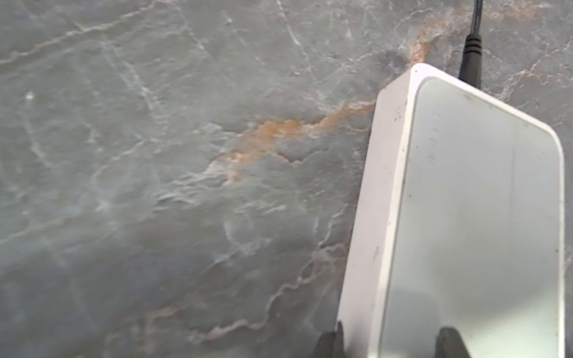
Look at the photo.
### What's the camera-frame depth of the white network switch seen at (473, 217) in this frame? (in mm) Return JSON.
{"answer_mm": 100}

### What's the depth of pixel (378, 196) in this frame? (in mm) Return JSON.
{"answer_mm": 101}

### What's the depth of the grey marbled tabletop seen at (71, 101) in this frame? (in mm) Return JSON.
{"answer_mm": 105}

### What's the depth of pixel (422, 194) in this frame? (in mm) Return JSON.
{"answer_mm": 96}

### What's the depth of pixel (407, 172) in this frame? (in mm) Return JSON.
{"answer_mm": 95}

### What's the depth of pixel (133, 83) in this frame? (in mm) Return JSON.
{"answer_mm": 109}

